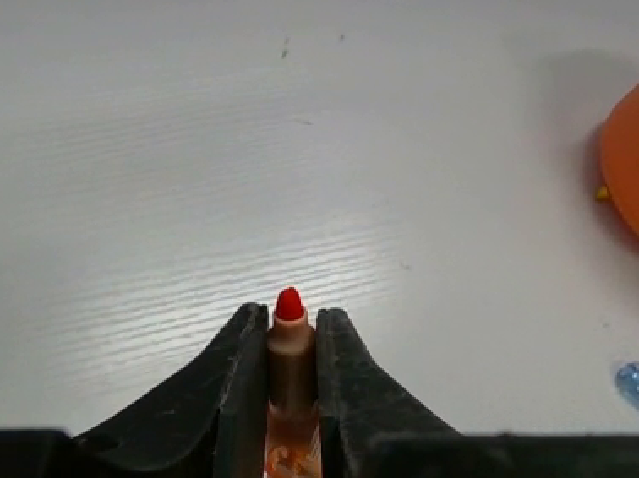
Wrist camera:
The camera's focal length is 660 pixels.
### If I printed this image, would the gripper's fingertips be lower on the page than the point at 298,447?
No.

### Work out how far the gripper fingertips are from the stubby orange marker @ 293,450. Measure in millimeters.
29 millimeters.

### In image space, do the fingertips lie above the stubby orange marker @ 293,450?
Yes.

